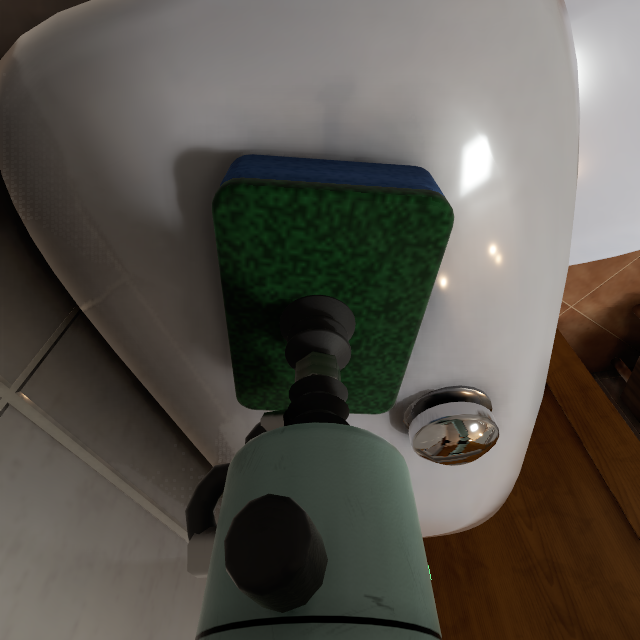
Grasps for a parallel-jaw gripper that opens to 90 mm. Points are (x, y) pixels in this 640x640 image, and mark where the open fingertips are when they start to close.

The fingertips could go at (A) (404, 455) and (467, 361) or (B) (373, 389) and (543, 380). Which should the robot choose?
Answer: A

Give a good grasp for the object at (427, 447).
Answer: [[385, 430], [513, 400]]

